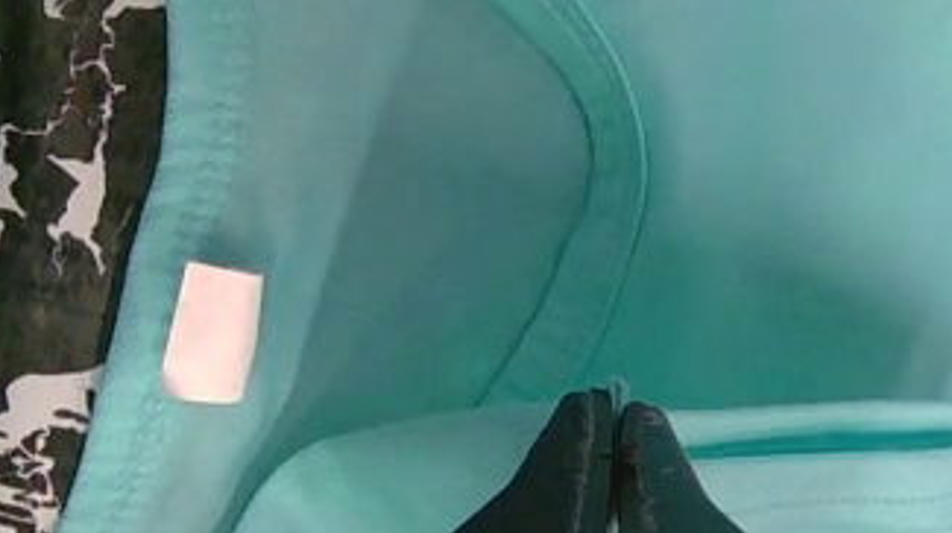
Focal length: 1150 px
> Relative to the turquoise t-shirt near (821, 13), tell me if the small white tag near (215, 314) is right or left in the image.
a: left
b: right
a
> In this photo, which way must the small white tag travel vertically to reach the turquoise t-shirt near (821, 13): up or down?
a: up
b: down
a
